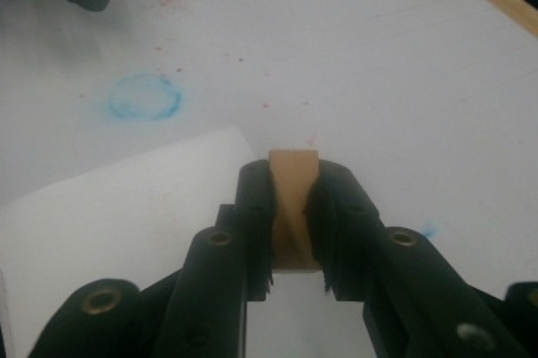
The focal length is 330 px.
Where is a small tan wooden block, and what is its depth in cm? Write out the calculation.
Position in the image: (293, 202)
Edges: (294, 149), (295, 270)
Size in the image = sqrt((295 - 294)^2 + (270 - 149)^2) = 121 px
Real size ≈ 3.8 cm
Distance = focal length * real size / size in the image = 330 * 3.8 / 121 = 10.4 cm
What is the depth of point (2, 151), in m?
0.194
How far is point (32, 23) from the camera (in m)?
0.251
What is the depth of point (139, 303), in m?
0.062
